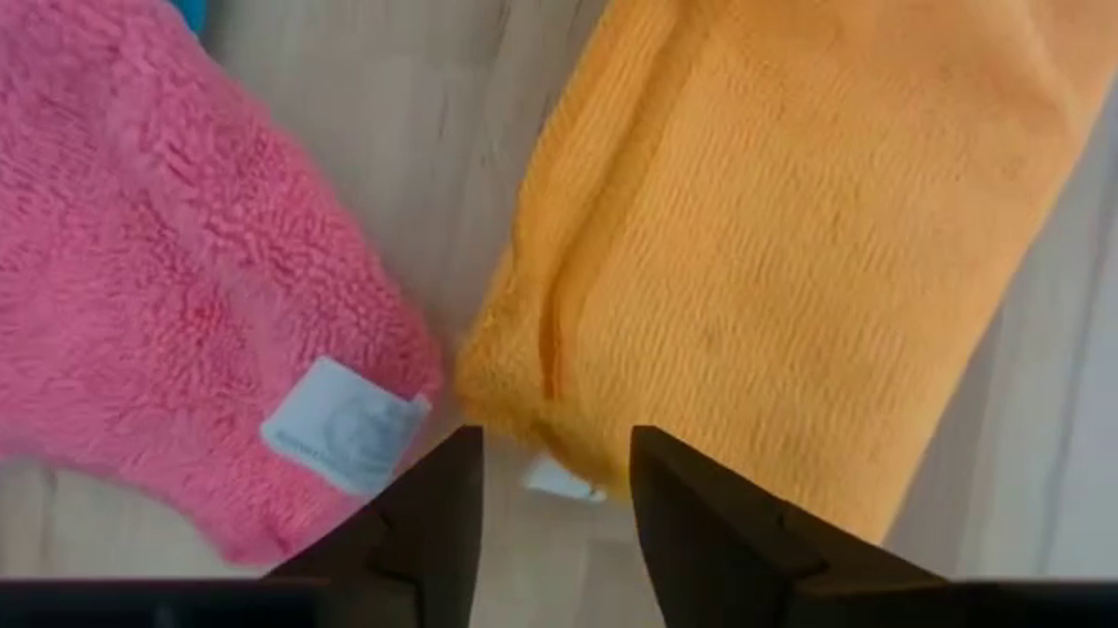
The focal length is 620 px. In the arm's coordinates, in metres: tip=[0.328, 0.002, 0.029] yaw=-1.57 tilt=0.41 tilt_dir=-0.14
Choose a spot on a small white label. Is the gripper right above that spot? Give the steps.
Small white label: pixel (559, 479)
Going straight down, the gripper lands at: (555, 438)
Error right in the image ~ 0.002 m
Error up in the image ~ -0.011 m
Image right, in the arm's axes = (cos(yaw), sin(yaw)) = (cos(-1.57), sin(-1.57)) = (0.001, -1.000)
Image up, in the arm's axes = (-sin(yaw), cos(yaw)) = (1.000, 0.001)
Move = error right * image right + error up * image up = 0.002 * (0.001, -1.000) + (-0.011) * (1.000, 0.001) = (-0.011, -0.002) m
New position = tip + move = (0.328, 0.002) + (-0.011, -0.002) = (0.317, 0.000) m
Distance to move = sqrt((-0.011)**2 + (-0.002)**2) = 0.011 m
Lined up (within 0.02 m)? 0.011 < 0.02, so yes
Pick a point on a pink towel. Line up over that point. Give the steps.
Pink towel: pixel (133, 265)
Going straight down, the gripper lands at: (555, 438)
Error right in the image ~ -0.084 m
Error up in the image ~ 0.034 m
Image right, in the arm's axes = (cos(yaw), sin(yaw)) = (cos(-1.57), sin(-1.57)) = (0.001, -1.000)
Image up, in the arm's axes = (-sin(yaw), cos(yaw)) = (1.000, 0.001)
Move = error right * image right + error up * image up = -0.084 * (0.001, -1.000) + 0.034 * (1.000, 0.001) = (0.034, 0.084) m
New position = tip + move = (0.328, 0.002) + (0.034, 0.084) = (0.362, 0.086) m
Distance to move = sqrt(0.034**2 + 0.084**2) = 0.091 m
Lined up to begin with (within 0.02 m)? 0.091 >= 0.02, so no
